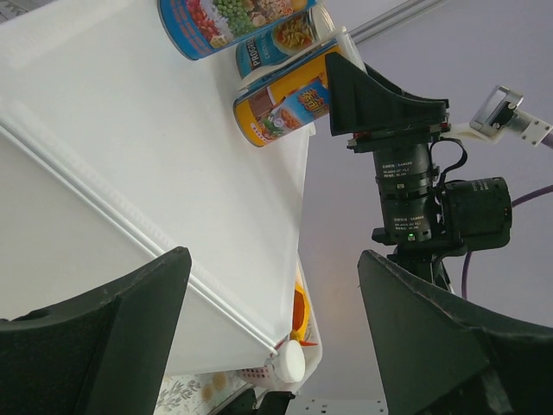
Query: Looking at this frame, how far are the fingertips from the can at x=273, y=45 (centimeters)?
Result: 33.8 centimetres
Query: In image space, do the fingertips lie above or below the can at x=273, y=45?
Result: below
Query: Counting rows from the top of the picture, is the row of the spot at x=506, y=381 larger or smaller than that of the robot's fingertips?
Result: larger
